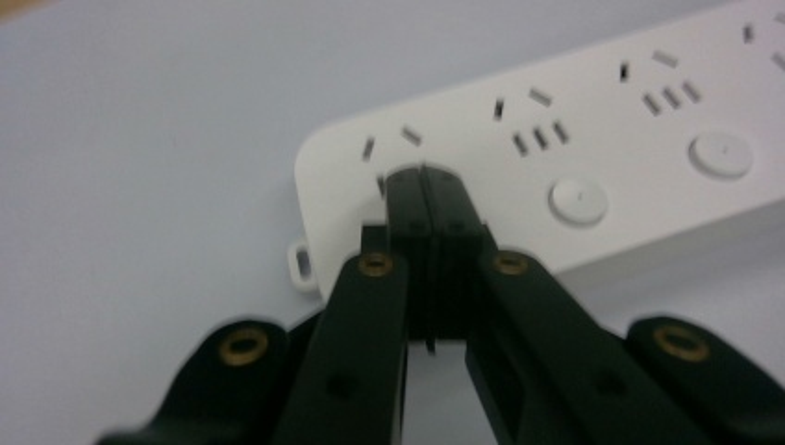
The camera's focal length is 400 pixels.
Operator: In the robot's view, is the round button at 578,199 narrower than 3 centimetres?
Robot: yes
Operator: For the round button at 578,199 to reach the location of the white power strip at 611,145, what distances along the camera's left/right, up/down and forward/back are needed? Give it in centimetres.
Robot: right by 1.3; up by 1.6; forward by 0.7
